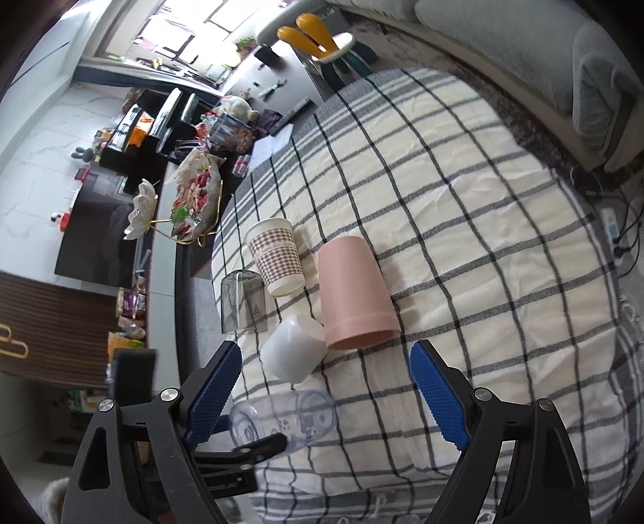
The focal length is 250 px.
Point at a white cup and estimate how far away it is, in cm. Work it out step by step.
Position in the image: (296, 346)
Edge pixels: (273, 332), (316, 365)
Apparent size = √((316 - 273)² + (365 - 332)²) = 54 px
Physical size ≈ 6.2 cm
Distance from the camera = focal length · physical size / apparent size = 250 · 6.2 / 54 = 28.7 cm
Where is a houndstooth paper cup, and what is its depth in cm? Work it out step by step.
Position in the image: (269, 239)
Edge pixels: (257, 266), (296, 247)
Apparent size = √((296 - 257)² + (266 - 247)²) = 43 px
Physical size ≈ 5.9 cm
Distance from the camera = focal length · physical size / apparent size = 250 · 5.9 / 43 = 34.3 cm
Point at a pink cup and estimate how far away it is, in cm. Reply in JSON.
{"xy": [358, 312], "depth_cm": 21.3}
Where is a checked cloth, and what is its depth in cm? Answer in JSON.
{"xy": [497, 268], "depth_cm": 20.0}
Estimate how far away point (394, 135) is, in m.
0.293
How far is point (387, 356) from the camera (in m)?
0.256
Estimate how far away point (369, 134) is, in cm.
31.8
